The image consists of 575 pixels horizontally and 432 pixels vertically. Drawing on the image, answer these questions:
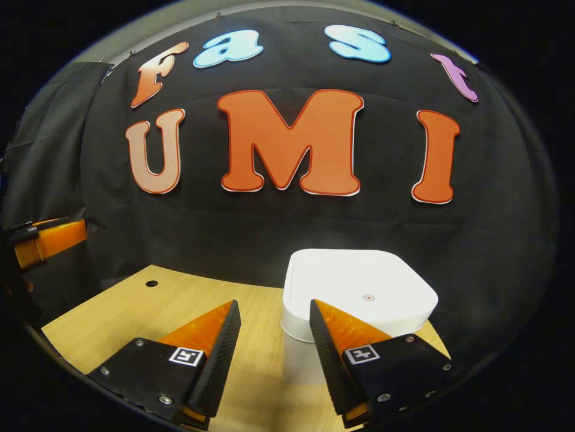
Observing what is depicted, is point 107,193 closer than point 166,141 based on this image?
No

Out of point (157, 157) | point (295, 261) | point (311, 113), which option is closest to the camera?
point (295, 261)

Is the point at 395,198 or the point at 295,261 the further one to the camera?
the point at 395,198

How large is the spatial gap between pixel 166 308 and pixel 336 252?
20.86 inches

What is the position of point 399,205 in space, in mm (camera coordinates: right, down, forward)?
(301, -33, 450)

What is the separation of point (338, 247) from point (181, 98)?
0.656 meters

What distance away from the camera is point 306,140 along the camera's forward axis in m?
0.408

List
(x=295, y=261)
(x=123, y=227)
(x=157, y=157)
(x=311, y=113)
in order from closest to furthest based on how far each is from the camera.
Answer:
1. (x=295, y=261)
2. (x=311, y=113)
3. (x=157, y=157)
4. (x=123, y=227)

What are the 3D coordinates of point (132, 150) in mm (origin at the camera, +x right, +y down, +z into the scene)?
(-514, -259, 455)

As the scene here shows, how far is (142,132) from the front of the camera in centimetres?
42.4

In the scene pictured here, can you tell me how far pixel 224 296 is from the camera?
1.823ft

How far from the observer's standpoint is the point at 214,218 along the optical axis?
1.738ft

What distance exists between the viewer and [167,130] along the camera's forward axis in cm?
41.7

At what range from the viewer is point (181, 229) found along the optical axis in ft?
1.860

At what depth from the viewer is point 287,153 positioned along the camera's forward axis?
0.426 meters

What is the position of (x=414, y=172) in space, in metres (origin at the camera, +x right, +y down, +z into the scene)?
(0.331, -0.128, 0.408)

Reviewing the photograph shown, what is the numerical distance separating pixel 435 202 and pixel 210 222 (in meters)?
0.666

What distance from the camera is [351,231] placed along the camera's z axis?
0.496 m

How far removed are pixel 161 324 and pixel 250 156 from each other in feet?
1.878

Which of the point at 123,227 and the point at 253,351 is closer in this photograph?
the point at 253,351

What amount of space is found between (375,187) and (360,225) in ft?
0.398

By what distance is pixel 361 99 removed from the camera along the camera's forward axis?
0.349m

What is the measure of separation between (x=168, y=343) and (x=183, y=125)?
1.788 feet
